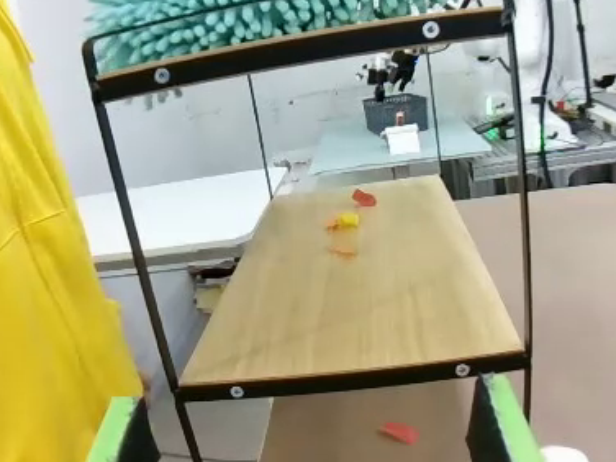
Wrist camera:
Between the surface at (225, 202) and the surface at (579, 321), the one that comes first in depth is the surface at (579, 321).
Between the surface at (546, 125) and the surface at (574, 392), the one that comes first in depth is the surface at (574, 392).
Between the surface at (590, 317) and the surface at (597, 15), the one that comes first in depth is the surface at (590, 317).
